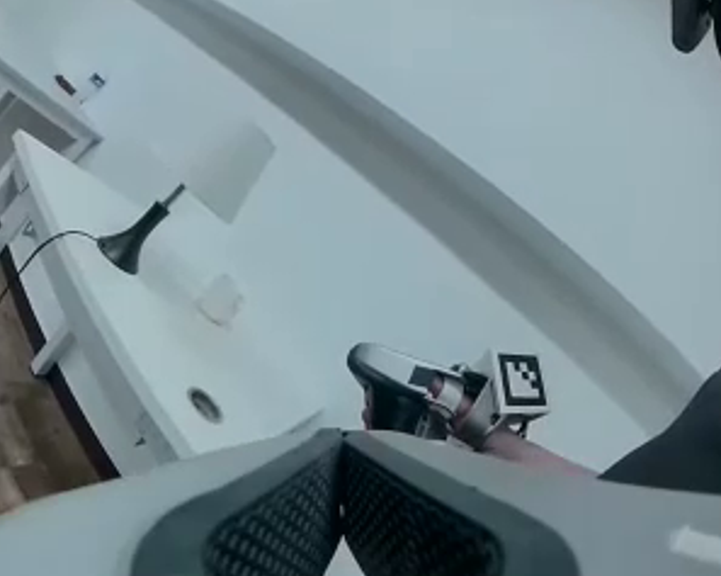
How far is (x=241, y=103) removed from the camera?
3.896 ft

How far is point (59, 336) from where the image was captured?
1.030 m

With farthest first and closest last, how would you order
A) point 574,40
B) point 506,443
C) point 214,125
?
point 574,40
point 214,125
point 506,443

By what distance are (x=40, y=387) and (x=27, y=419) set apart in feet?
0.505

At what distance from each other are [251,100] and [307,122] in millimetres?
251

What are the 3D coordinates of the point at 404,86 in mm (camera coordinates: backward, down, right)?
(-956, -572, 131)

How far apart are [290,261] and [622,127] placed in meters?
1.030

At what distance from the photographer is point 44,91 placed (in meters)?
0.956

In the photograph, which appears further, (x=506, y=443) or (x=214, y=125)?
(x=214, y=125)

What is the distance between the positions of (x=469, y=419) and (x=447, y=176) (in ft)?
2.737

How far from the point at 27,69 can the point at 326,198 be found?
1264 millimetres

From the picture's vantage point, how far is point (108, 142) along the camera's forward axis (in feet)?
4.062

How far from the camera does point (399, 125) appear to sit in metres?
0.986

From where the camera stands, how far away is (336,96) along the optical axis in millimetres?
1126

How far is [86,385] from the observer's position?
1.040 metres

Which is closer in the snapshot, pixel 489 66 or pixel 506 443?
pixel 506 443

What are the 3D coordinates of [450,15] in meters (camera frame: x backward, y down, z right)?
(-0.994, -0.870, 0.304)

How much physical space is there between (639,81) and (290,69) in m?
1.168

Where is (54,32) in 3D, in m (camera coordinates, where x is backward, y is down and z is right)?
(-1.445, -1.471, -1.794)

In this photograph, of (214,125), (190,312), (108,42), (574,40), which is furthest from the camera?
(108,42)

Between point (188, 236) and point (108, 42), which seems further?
point (108, 42)

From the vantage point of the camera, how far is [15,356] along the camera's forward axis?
987 millimetres

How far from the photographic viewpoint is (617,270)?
2.652 feet
